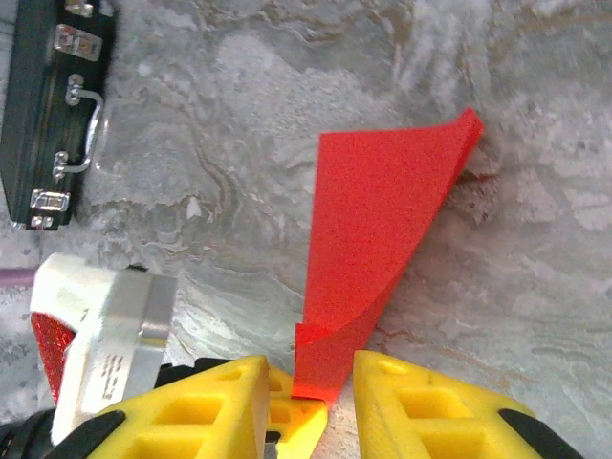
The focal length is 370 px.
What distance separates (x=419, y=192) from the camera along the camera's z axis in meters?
0.161

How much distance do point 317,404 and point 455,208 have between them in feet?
0.384

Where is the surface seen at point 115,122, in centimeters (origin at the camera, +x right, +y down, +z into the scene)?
(-22.0, -12.3, 42.5)

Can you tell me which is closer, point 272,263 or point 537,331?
point 537,331

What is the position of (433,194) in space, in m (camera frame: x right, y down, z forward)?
(0.053, -0.015, 0.157)

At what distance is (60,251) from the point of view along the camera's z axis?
563 mm

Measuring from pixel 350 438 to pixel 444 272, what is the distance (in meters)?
0.100

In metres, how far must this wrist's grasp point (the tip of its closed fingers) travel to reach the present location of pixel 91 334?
0.076

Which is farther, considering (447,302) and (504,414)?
(447,302)

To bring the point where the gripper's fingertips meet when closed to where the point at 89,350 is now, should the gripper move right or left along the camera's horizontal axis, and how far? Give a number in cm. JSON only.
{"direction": "left", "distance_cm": 7.2}

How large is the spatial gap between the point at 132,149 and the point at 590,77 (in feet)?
1.261

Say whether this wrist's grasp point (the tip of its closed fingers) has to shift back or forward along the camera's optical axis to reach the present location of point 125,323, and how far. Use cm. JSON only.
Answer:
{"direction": "forward", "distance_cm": 2.8}

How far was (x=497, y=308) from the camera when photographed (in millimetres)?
143

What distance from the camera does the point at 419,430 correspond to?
0.058 m

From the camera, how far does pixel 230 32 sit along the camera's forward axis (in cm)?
27.2

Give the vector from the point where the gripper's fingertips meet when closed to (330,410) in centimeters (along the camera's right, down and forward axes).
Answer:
(1.1, 6.0, 10.4)

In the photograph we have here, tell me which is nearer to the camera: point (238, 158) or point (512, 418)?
point (512, 418)

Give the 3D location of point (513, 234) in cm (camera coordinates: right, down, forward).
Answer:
(7.8, 0.2, 14.0)

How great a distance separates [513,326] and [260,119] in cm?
18.7

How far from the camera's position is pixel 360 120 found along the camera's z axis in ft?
0.625

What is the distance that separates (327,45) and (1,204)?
69.3cm

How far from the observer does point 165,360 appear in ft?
1.065

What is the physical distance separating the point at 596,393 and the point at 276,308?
0.513 ft

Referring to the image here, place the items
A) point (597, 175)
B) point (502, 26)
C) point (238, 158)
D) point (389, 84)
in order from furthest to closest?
1. point (238, 158)
2. point (389, 84)
3. point (502, 26)
4. point (597, 175)

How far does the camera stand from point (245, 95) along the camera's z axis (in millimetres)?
258

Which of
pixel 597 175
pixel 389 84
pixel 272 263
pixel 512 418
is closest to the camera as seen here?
pixel 512 418

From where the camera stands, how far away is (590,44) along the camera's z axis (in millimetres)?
126
